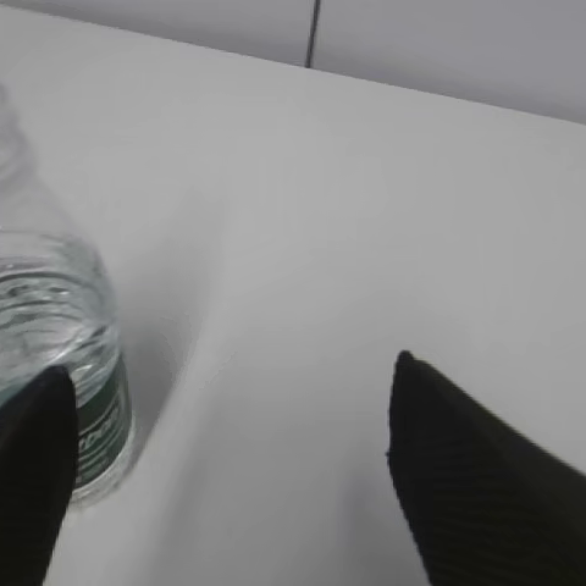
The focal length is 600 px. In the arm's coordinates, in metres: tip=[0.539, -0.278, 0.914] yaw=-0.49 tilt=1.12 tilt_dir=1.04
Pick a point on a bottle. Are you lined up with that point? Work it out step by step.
Bottle: pixel (6, 293)
Where the gripper would land if lowered straight down: (197, 577)
Gap right in the picture ≈ -0.058 m
Gap up in the picture ≈ 0.041 m
Picture right, in the arm's axes = (cos(yaw), sin(yaw)) = (cos(-0.49), sin(-0.49)) = (0.882, -0.471)
Picture up, in the arm's axes = (-sin(yaw), cos(yaw)) = (0.471, 0.882)
Move = gap right * picture right + gap up * picture up = -0.058 * (0.882, -0.471) + 0.041 * (0.471, 0.882) = (-0.032, 0.063) m
Goal = tip + move = (0.539, -0.278) + (-0.032, 0.063) = (0.507, -0.215) m
Length of the move = sqrt((-0.032)^2 + 0.063^2) = 0.071 m
Lined up (within 0.02 m)? 0.071 >= 0.02, so no
